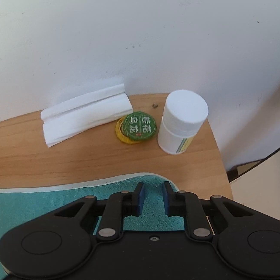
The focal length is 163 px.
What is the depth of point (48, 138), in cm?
17.8
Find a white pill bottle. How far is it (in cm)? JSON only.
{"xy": [181, 123], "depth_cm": 14.0}
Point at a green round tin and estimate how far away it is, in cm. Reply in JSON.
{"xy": [138, 128], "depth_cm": 19.4}
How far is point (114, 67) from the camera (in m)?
0.181
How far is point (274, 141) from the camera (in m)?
0.561
